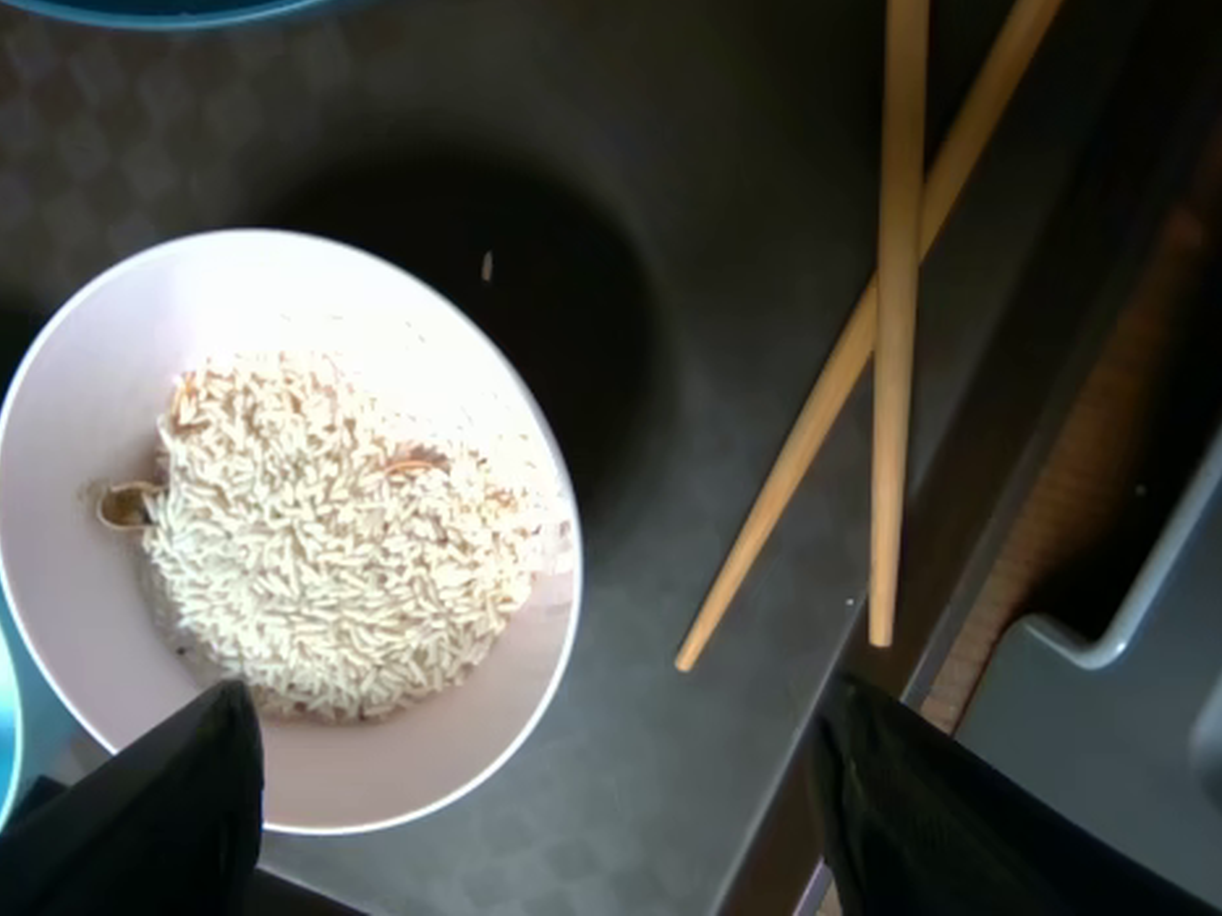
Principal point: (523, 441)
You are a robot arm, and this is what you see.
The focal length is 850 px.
Where is the rice located with respect to the camera? Answer as x, y, z in cm, with axes x right, y up, z backward.
(-4.1, -2.3, -19.2)
